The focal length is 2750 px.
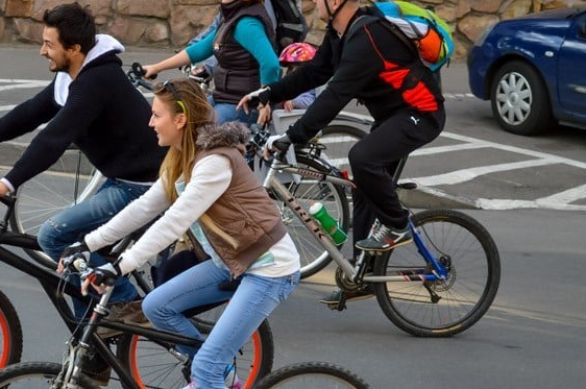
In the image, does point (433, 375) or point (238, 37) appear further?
point (238, 37)

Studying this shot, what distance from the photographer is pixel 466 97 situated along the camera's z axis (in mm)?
30048

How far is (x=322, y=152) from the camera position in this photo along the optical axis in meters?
16.2

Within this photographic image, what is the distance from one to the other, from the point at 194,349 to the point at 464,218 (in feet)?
15.5

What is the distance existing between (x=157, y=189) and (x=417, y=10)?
4675 mm

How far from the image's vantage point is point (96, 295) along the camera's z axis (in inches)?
412

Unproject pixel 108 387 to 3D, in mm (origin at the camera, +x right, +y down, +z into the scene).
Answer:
(-879, 921, 13091)

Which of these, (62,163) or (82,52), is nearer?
(82,52)

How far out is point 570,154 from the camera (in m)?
25.4

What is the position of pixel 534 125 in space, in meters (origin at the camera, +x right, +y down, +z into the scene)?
(2.32, -0.66, 26.47)

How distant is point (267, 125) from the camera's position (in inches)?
701

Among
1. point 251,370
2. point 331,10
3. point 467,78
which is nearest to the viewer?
point 251,370

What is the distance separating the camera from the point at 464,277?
15.3 metres

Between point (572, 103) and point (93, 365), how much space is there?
49.8ft

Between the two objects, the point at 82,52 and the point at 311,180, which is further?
the point at 311,180

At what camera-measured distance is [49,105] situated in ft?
42.2

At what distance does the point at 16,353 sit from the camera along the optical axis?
39.4ft

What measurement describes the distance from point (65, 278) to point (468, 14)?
23.2 m

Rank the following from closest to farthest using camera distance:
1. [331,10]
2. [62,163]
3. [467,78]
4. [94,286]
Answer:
[94,286] → [331,10] → [62,163] → [467,78]

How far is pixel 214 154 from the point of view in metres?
10.2

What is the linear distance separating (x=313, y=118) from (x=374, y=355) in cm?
130

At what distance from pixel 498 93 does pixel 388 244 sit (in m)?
12.4

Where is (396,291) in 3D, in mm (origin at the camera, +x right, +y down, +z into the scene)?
(576, 538, 15254)
